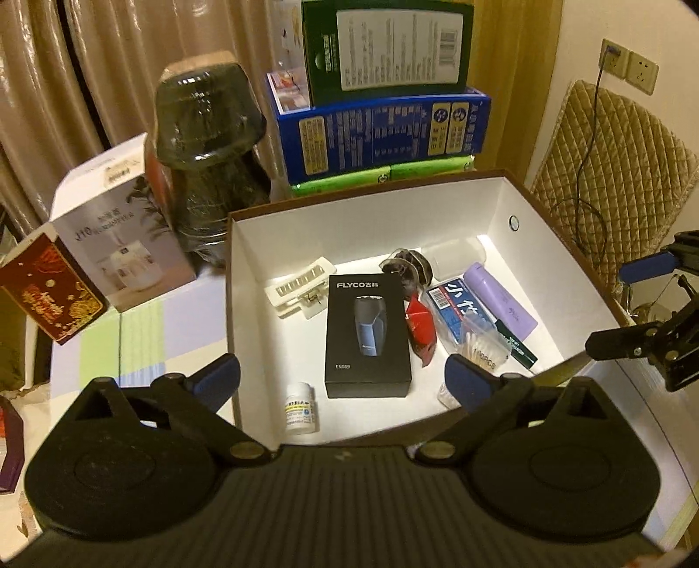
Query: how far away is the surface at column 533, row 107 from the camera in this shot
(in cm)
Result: Close to 71.1 cm.
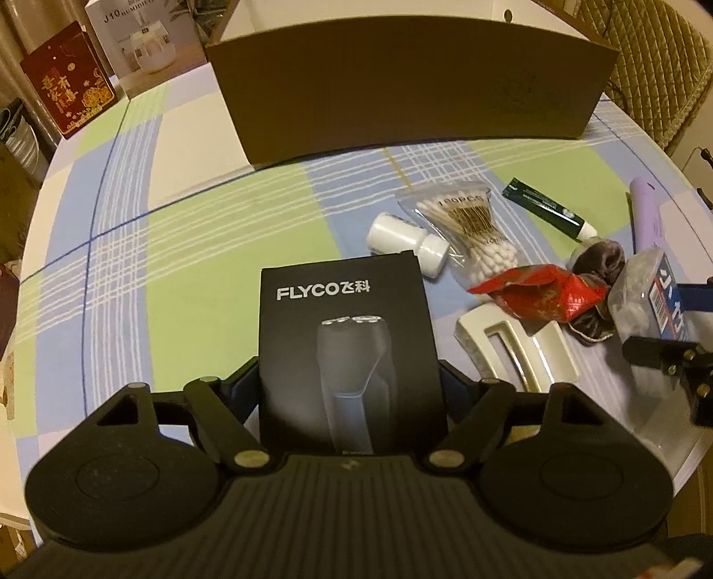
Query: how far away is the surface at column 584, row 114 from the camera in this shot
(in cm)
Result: Close to 23.3 cm.
